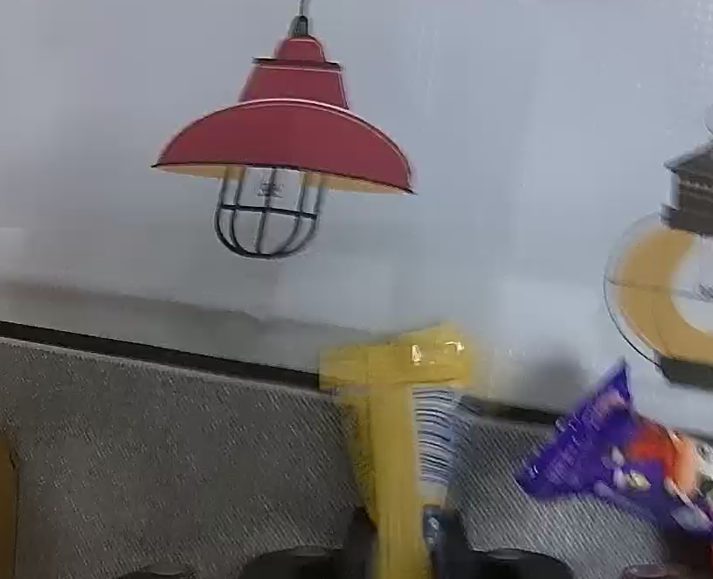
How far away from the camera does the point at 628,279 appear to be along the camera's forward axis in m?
0.17

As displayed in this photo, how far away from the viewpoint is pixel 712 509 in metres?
0.13

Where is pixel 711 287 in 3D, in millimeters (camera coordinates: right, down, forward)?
(104, -3, 171)

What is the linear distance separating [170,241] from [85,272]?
0.03 metres

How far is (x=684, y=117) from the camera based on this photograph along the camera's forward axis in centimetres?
17.6

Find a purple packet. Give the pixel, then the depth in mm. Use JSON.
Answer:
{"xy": [654, 473], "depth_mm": 130}

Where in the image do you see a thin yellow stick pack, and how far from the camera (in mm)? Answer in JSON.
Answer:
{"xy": [397, 473], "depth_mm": 139}

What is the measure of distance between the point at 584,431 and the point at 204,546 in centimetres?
10.2

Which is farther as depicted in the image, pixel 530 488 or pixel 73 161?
pixel 73 161

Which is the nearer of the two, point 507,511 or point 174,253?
point 507,511

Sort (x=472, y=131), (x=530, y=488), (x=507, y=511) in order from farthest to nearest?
(x=472, y=131) → (x=507, y=511) → (x=530, y=488)

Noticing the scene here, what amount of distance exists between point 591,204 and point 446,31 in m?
0.07

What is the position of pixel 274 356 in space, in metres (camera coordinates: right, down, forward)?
(-0.023, 0.018, 0.180)

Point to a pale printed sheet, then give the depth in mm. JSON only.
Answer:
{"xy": [515, 72], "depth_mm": 183}

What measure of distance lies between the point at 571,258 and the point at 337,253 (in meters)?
0.07

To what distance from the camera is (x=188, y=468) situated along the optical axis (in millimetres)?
170

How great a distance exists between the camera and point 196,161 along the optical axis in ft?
0.64

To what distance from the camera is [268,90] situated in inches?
7.64

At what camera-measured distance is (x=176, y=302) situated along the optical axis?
188 millimetres

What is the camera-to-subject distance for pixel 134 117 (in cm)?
20.0
